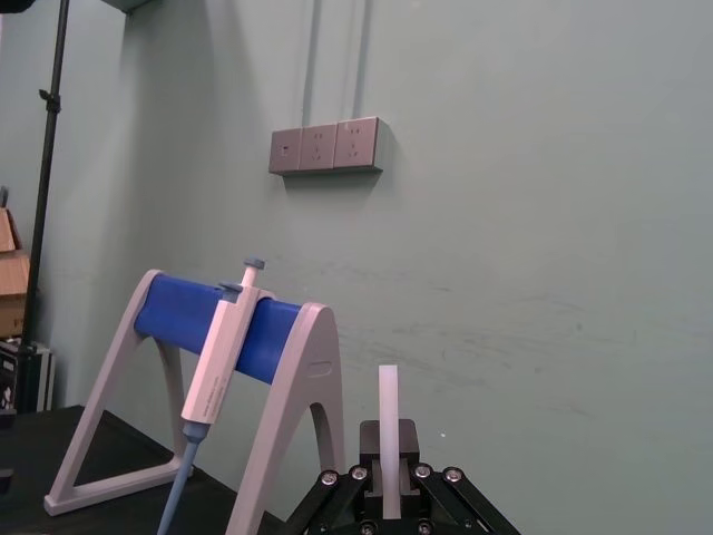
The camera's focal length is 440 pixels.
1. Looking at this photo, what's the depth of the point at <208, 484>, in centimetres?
I'd say 57.0 cm.
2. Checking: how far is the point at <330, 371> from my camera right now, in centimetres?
Depth: 36.7 cm.
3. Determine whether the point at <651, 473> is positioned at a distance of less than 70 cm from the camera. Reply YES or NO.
YES
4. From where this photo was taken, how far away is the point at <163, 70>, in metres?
1.238 m, roughly.
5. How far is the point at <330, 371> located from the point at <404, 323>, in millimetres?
394 mm
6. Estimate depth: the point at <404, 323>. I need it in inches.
29.4 in or so.
